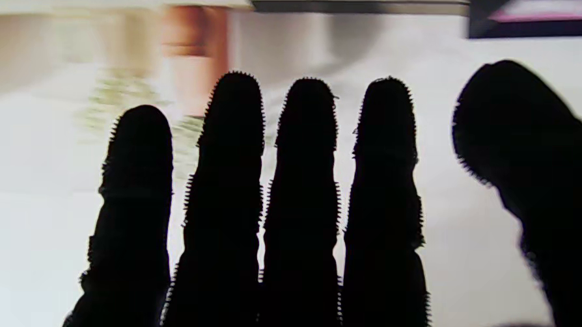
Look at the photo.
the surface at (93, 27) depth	20.2 inches
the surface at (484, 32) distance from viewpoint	12.0 inches
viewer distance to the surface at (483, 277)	22.9 inches
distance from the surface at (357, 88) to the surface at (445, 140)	6.4 inches
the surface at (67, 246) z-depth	22.4 inches
